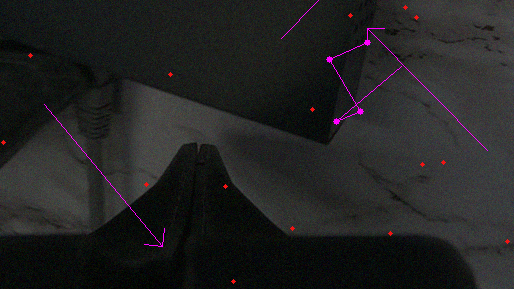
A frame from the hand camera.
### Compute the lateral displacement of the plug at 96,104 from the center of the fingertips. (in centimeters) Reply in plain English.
I'd say 3.7 cm left.

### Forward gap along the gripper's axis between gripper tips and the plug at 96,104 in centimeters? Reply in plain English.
2.4 cm along the approach axis.

